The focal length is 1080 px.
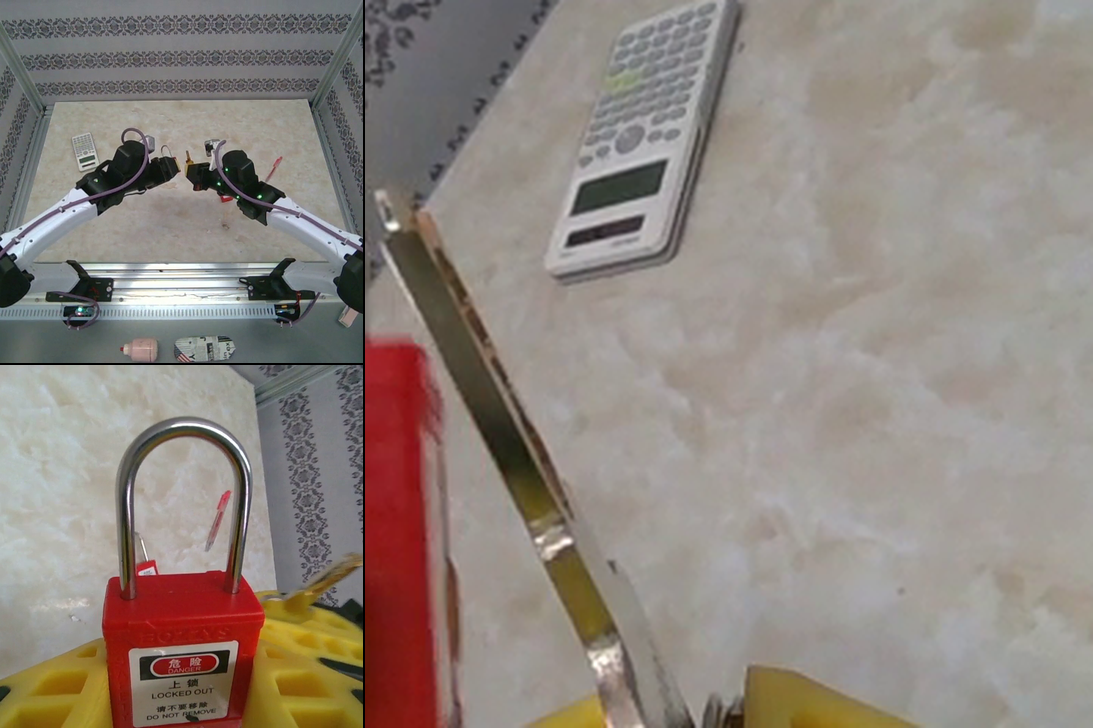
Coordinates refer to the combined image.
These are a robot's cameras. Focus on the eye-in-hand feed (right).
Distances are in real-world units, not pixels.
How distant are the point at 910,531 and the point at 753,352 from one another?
11.4 cm

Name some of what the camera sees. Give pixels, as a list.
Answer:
- brass key (500, 445)

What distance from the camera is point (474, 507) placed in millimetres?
500

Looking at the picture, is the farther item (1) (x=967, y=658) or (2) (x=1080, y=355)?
(2) (x=1080, y=355)

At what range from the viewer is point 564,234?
21.48 inches

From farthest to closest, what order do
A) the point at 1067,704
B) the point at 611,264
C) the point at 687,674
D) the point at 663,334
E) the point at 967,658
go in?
1. the point at 611,264
2. the point at 663,334
3. the point at 687,674
4. the point at 967,658
5. the point at 1067,704

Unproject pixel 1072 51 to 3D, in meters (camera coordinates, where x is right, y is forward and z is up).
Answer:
(0.137, 0.433, 0.125)

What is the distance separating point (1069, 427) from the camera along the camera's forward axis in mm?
353

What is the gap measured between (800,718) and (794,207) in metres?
0.408

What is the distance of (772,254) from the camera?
47.1cm

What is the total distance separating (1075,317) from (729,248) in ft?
0.561

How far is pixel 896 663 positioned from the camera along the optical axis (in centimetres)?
34.5

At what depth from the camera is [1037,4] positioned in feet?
1.501

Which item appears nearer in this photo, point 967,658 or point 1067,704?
point 1067,704

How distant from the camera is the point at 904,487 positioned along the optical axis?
0.376 metres

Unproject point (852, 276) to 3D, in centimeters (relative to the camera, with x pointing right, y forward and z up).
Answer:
(4.9, 43.9, 3.6)

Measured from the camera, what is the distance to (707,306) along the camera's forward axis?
0.479m

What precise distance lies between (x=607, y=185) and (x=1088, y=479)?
0.296 m
